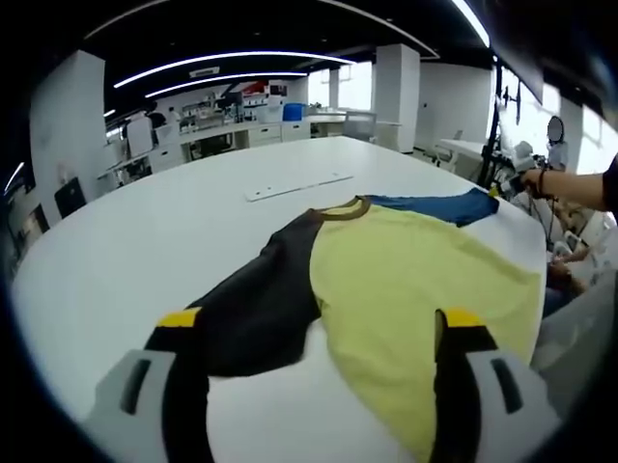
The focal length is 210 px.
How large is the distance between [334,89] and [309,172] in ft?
19.484

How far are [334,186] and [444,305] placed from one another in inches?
15.21

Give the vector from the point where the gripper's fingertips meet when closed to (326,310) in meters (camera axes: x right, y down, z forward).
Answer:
(0.012, 0.039, 0.086)

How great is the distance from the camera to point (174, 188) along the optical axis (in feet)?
1.774

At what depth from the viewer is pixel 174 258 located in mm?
279

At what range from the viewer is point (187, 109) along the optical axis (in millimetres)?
4042

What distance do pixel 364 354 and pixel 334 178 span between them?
0.466 meters

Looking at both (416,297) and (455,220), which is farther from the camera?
(455,220)

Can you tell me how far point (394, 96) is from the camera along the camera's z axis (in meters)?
3.357

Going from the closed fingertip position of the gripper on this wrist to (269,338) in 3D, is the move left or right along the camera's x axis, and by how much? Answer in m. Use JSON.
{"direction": "left", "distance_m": 0.044}

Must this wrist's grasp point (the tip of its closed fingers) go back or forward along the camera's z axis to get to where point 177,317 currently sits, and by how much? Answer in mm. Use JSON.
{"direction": "back", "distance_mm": 46}

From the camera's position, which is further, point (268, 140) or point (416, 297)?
point (268, 140)

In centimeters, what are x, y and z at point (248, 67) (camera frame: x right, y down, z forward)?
(-201.0, -464.6, 426.2)

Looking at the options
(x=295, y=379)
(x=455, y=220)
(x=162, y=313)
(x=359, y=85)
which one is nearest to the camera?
(x=295, y=379)

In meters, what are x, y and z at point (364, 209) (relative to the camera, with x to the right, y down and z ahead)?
(0.092, -0.036, 0.398)

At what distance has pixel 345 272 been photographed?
0.858 feet

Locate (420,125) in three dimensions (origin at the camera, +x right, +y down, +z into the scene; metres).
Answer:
(2.470, -2.471, 4.040)

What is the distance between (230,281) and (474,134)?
15.927ft

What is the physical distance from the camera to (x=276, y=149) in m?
0.881

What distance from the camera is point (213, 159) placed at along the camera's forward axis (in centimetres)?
80.4

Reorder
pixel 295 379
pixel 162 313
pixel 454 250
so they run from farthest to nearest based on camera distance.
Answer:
pixel 454 250 → pixel 162 313 → pixel 295 379

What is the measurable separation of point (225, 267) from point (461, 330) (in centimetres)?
28.6

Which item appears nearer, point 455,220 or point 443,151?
point 455,220

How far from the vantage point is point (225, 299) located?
0.200 metres

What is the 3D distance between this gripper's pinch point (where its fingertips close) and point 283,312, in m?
0.089

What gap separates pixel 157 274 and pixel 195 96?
630.2cm

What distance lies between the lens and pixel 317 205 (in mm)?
427
